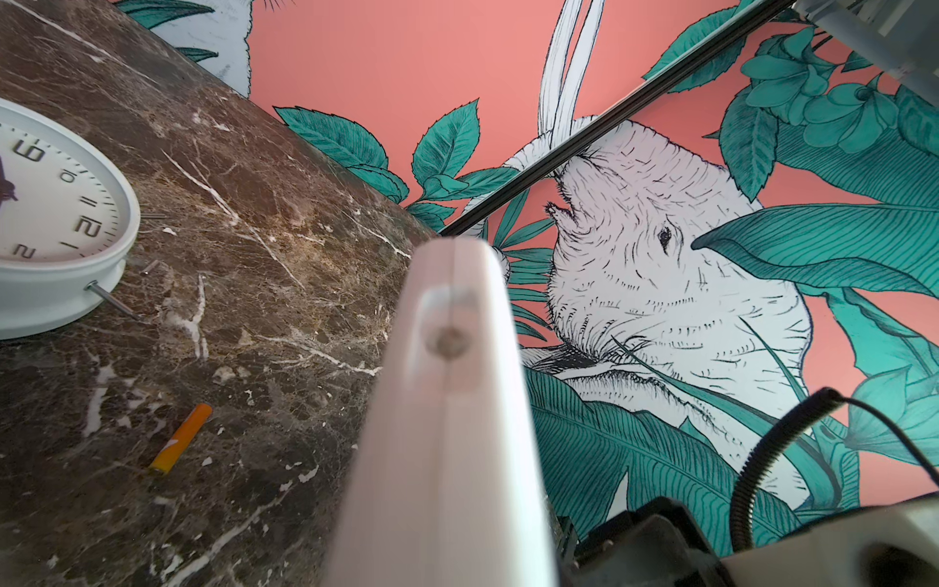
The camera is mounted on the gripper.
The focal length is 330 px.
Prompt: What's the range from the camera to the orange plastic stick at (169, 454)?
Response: Around 0.199m

